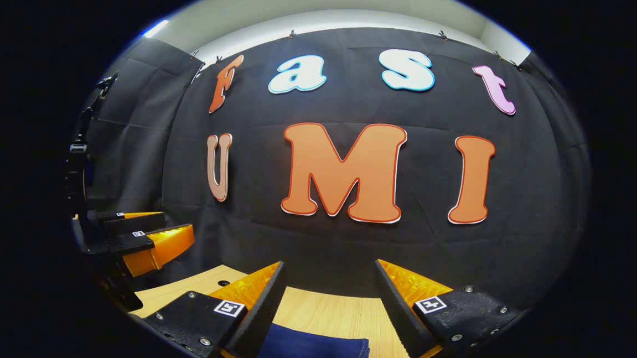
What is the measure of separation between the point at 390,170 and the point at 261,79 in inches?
23.65

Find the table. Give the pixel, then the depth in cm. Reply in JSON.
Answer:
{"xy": [329, 313], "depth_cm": 41.2}

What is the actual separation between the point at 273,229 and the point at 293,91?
513 mm

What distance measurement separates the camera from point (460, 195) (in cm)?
38.0

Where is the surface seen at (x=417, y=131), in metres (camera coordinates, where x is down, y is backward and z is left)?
(-0.149, -0.410, -0.266)

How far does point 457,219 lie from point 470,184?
12.4cm

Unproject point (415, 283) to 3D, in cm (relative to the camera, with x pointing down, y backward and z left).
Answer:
(7.9, -8.6, -6.5)

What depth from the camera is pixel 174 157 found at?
0.603 m

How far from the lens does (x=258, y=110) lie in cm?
54.7

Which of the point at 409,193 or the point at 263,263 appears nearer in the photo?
the point at 409,193

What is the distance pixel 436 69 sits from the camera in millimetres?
384

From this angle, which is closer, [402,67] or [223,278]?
[402,67]

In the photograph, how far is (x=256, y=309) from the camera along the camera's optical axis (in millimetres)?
68

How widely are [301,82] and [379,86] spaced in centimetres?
25.2

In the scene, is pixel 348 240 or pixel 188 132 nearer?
pixel 348 240

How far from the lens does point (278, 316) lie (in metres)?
0.372

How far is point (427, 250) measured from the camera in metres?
0.414

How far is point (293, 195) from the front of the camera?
0.498 metres
